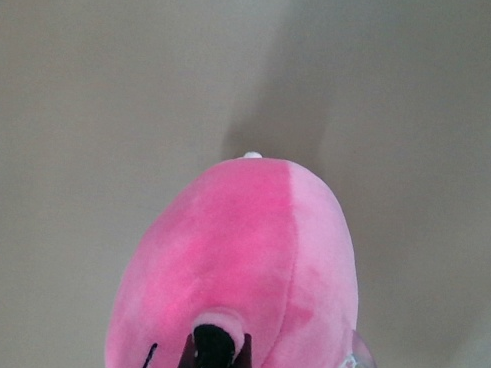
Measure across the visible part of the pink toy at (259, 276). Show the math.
True span: about 14.0 cm
Edges: (114, 305), (353, 258)
Apparent span = sqrt((353 - 114)^2 + (305 - 258)^2) = 244 px
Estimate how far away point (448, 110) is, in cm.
48.4
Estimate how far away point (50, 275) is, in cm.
62.0
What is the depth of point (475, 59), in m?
0.460
